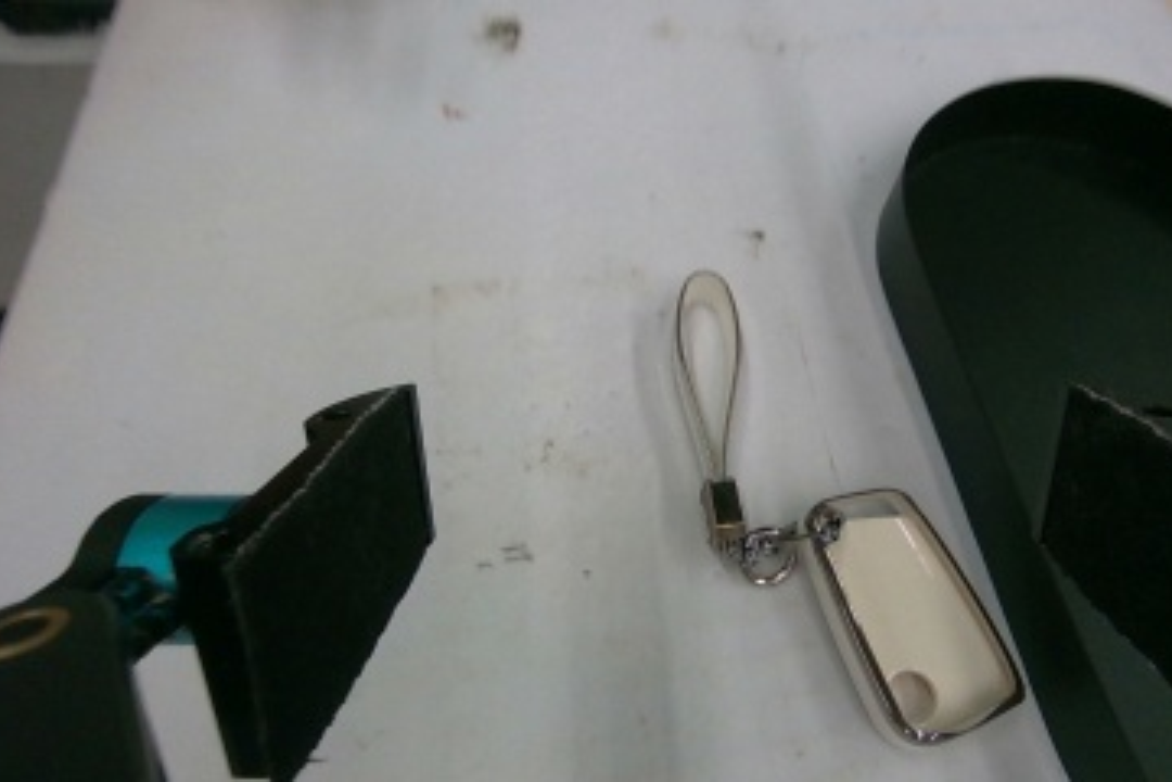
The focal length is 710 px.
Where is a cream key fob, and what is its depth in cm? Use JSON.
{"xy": [932, 672], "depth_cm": 18.4}
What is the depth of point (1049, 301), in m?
0.262
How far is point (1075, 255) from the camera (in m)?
0.274
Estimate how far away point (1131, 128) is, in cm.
28.5
